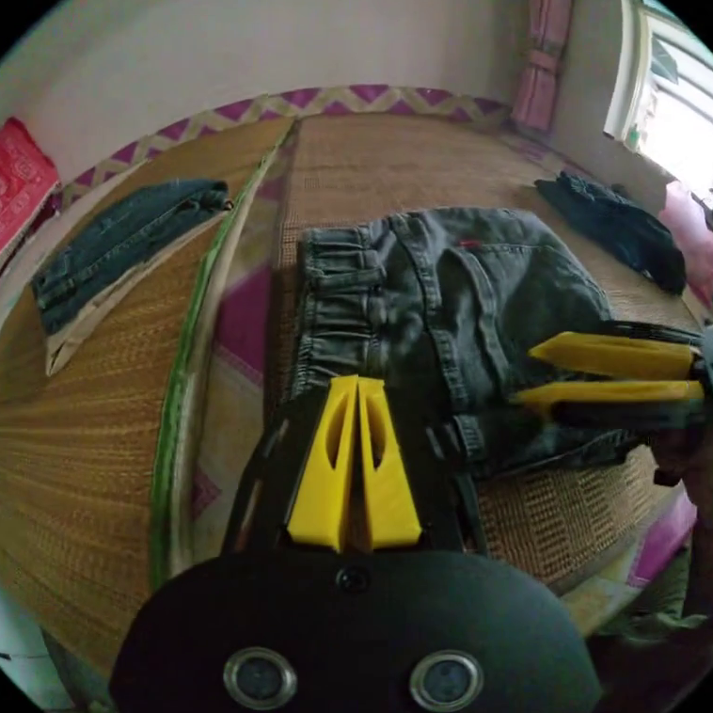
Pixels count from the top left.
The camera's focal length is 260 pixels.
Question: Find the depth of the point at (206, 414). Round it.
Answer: 25 cm

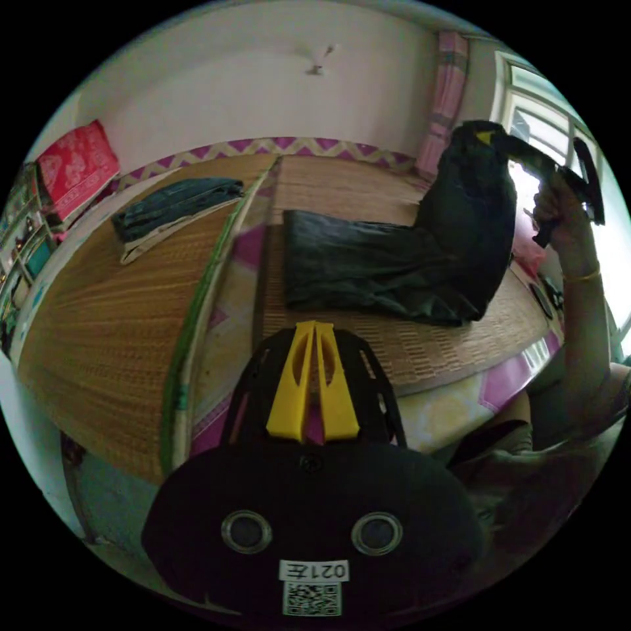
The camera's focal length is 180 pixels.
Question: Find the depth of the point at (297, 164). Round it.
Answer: 99 cm

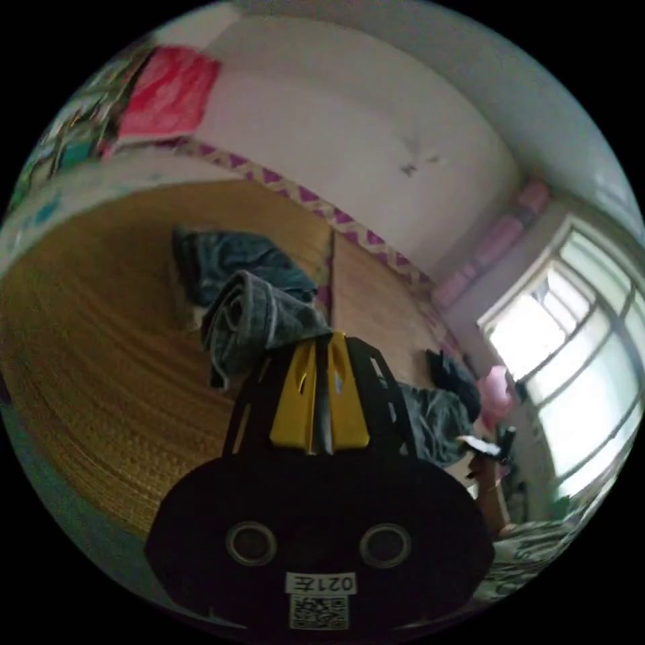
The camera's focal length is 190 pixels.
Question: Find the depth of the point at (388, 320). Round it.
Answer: 99 cm

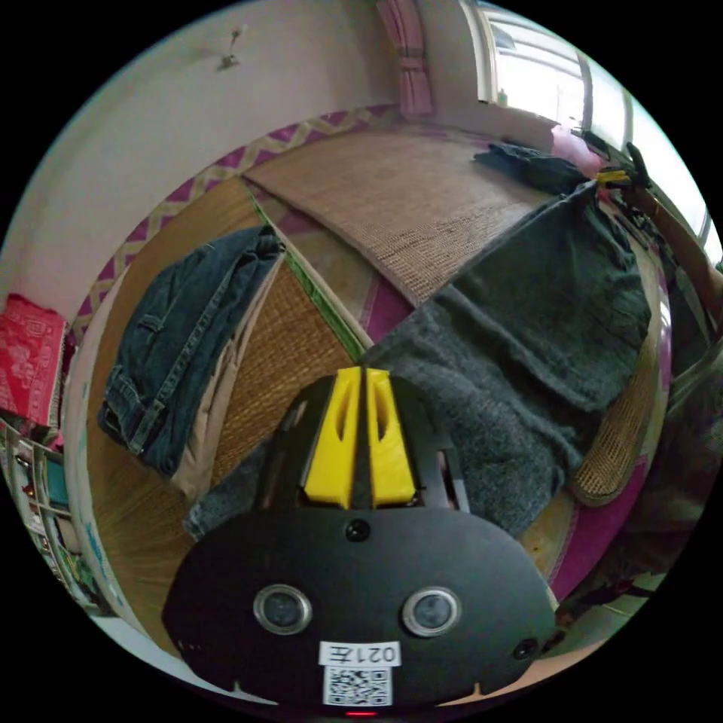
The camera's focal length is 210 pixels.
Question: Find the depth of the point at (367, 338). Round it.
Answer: 27 cm

